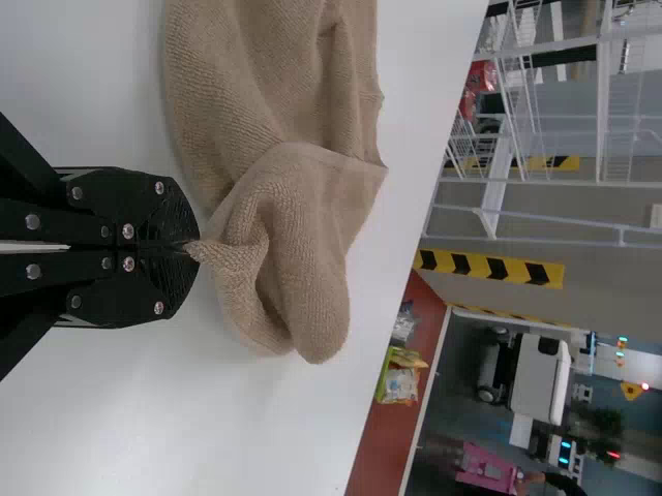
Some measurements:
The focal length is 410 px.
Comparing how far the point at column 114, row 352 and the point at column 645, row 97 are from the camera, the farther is the point at column 645, row 97.
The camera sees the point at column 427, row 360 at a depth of 2.8 meters.
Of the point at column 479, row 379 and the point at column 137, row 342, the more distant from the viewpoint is the point at column 479, row 379.
